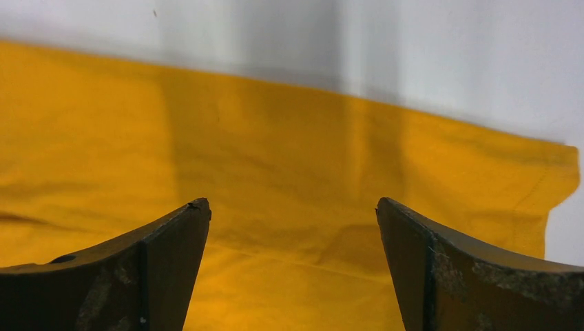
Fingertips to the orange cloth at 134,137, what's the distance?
119 mm

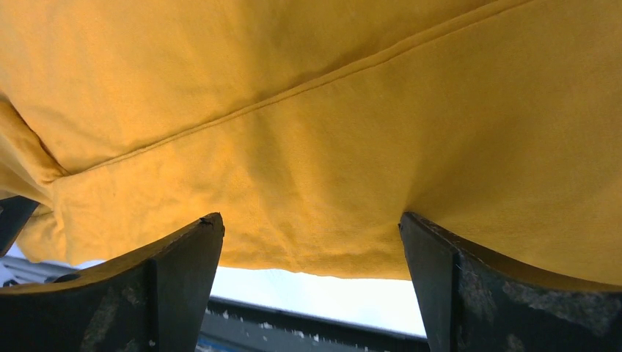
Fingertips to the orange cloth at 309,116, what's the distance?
47 mm

